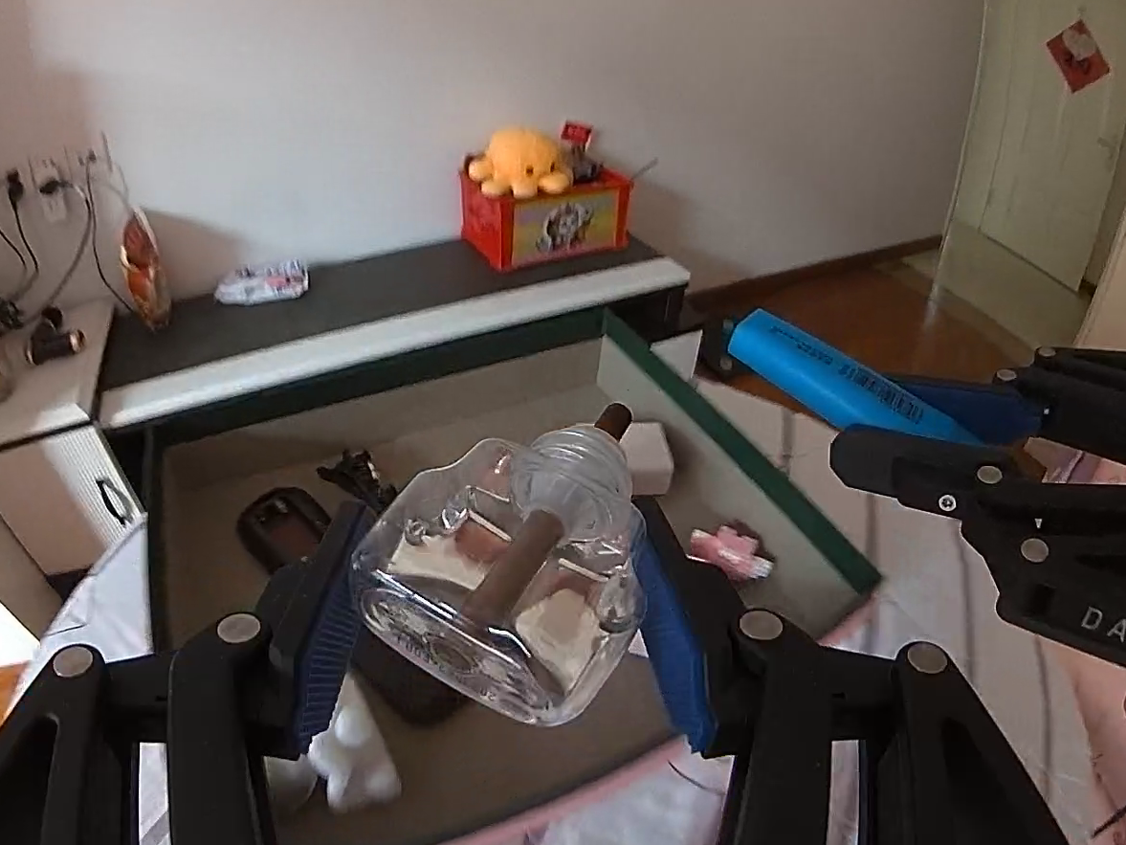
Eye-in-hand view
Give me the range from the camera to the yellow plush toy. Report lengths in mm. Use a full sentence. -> From the lens, the yellow plush toy is about 1106 mm away.
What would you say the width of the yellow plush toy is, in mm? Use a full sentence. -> The width across the yellow plush toy works out to 192 mm.
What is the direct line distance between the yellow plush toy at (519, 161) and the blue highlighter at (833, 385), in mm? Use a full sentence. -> The real-world distance between the yellow plush toy at (519, 161) and the blue highlighter at (833, 385) is approximately 1041 mm.
